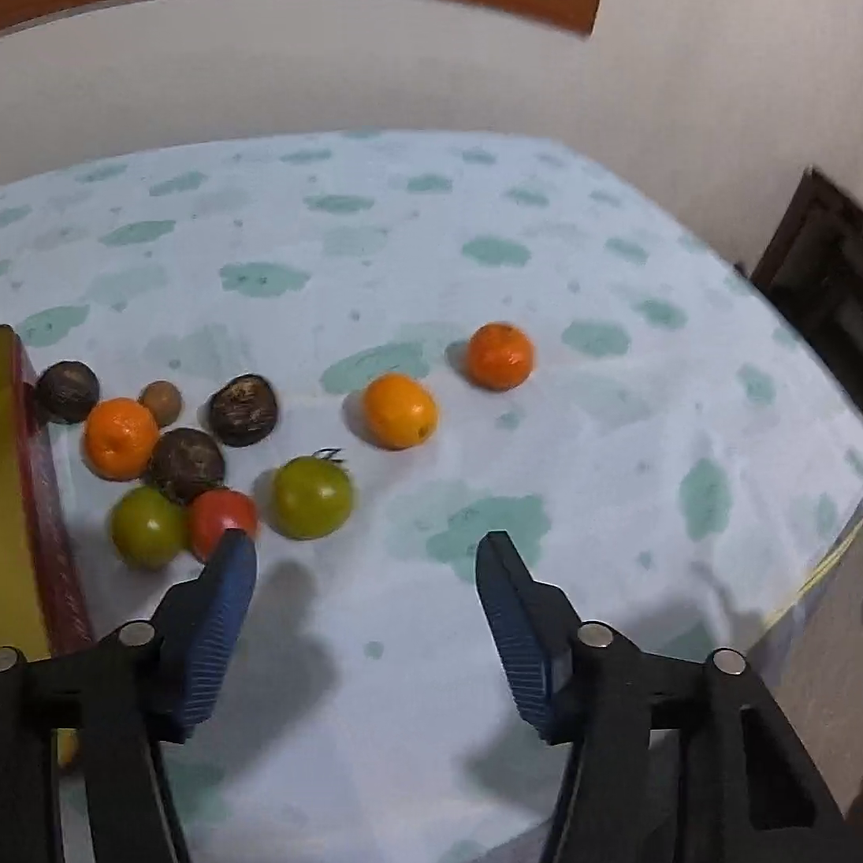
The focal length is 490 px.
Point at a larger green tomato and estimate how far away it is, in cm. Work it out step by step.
Position in the image: (312, 497)
Opposite edges: (291, 460), (324, 536)
Span in pixels = sqrt((324 - 291)**2 + (536 - 460)**2) = 83 px
True span ~ 3.7 cm
Distance = focal length * true span / span in pixels = 490 * 3.7 / 83 = 21.8 cm
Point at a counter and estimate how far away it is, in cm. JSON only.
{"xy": [598, 448], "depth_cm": 27.1}
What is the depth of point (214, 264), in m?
0.349
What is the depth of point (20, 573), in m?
0.182
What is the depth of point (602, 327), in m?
0.352
